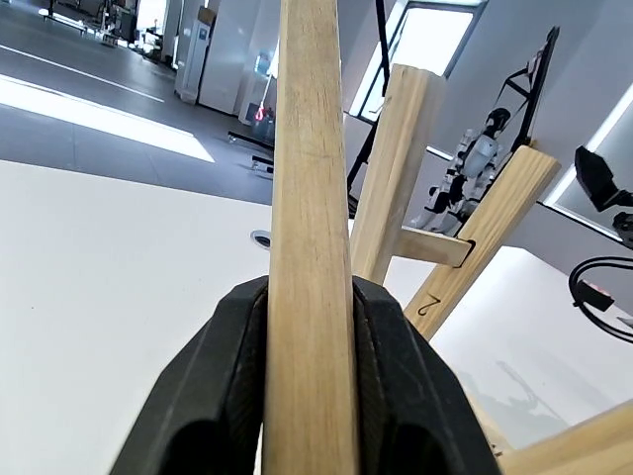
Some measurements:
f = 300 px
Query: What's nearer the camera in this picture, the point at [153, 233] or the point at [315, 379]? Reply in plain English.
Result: The point at [315, 379] is closer to the camera.
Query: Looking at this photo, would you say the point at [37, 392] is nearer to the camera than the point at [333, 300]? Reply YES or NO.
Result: NO
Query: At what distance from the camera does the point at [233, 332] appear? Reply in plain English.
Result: Approximately 64 mm.
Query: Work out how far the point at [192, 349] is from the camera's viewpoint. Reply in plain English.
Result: Around 61 mm.
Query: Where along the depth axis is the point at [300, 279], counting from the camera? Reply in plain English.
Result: 76 mm, roughly.
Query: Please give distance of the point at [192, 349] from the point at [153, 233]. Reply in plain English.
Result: About 337 mm.
